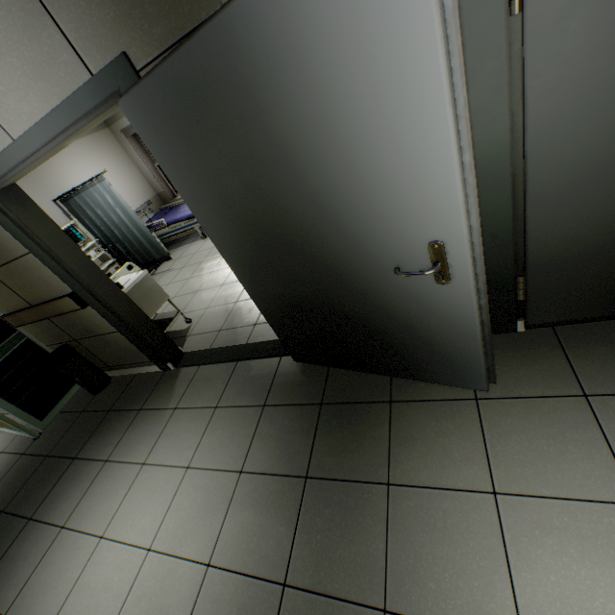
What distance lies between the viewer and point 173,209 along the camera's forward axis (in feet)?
23.4

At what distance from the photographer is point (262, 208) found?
155 centimetres

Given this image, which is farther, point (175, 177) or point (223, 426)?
point (223, 426)

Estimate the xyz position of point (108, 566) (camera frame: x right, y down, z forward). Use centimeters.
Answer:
(-129, 167, 199)

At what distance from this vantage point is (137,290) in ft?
11.2

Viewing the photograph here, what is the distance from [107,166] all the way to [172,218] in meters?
1.97

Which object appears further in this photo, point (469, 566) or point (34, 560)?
point (34, 560)

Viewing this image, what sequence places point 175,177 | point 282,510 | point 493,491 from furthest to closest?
point 282,510, point 175,177, point 493,491

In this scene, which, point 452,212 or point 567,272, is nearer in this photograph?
point 452,212

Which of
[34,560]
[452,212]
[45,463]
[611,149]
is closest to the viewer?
[452,212]

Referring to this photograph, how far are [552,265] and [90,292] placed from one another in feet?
11.3

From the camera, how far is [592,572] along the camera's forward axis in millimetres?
1158

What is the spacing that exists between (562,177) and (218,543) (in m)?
2.62

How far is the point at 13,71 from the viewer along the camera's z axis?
1601 mm

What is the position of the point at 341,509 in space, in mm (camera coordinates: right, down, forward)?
(185, 1097, 1667)

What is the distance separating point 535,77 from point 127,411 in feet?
12.8

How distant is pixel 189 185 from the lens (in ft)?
5.48

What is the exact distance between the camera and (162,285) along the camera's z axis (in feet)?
18.2

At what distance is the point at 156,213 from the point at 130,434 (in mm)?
5846

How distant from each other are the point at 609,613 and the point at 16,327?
498cm

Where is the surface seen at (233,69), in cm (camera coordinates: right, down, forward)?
(-27, -87, 113)

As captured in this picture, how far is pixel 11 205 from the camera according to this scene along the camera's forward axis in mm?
2301

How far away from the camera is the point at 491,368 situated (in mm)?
1714
